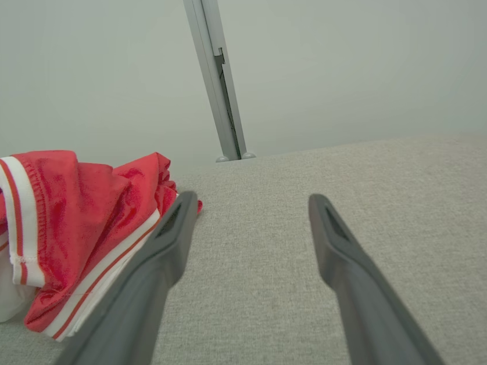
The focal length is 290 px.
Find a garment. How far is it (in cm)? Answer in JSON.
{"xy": [62, 212], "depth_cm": 20.1}
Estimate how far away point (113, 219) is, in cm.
23.3
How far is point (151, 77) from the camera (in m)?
0.66
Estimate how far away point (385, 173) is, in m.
0.33
